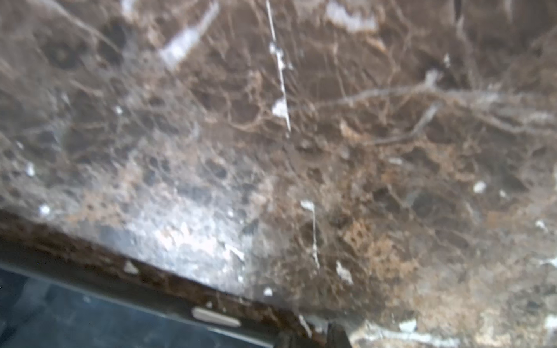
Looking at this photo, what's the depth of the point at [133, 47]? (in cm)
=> That's 8.7 cm.
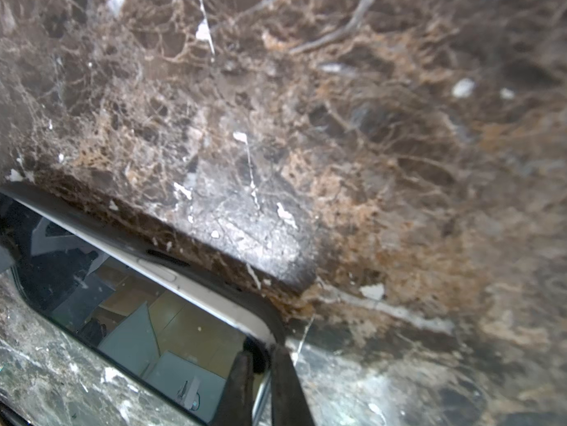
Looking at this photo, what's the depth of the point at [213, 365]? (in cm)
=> That's 11.4 cm.
